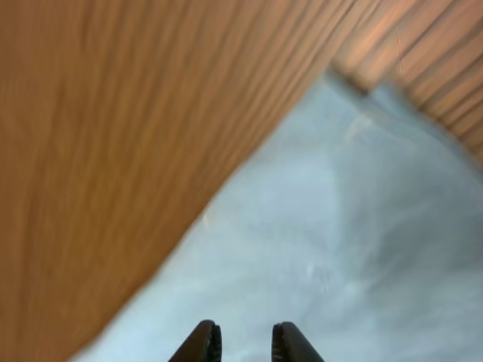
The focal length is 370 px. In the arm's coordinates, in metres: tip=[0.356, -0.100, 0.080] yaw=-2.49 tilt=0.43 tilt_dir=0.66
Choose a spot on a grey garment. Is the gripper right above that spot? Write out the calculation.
Grey garment: pixel (359, 240)
Spot straight below the gripper: (327, 208)
Offset right in the image ~ 0.015 m
Offset up in the image ~ -0.013 m
Image right, in the arm's axes = (cos(yaw), sin(yaw)) = (cos(-2.49), sin(-2.49)) = (-0.795, -0.606)
Image up, in the arm's axes = (-sin(yaw), cos(yaw)) = (0.606, -0.795)
Move = offset right * image right + offset up * image up = 0.015 * (-0.795, -0.606) + (-0.013) * (0.606, -0.795) = (-0.020, 0.001) m
Goal = tip + move = (0.356, -0.100) + (-0.020, 0.001) = (0.336, -0.099) m
Distance to move = sqrt((-0.020)**2 + 0.001**2) = 0.02002 m
Lined up (within 0.02 m)? 0.02002 >= 0.02, so no
